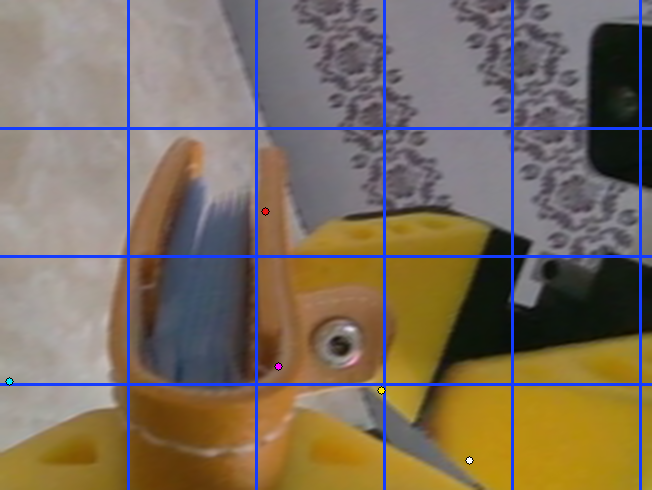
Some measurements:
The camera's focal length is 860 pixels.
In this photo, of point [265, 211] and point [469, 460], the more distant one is point [469, 460].
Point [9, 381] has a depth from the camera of thirty-seven centimetres.
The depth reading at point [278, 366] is seven centimetres.
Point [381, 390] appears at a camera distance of twenty-three centimetres.
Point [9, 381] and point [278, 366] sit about thirty-four centimetres from each other.
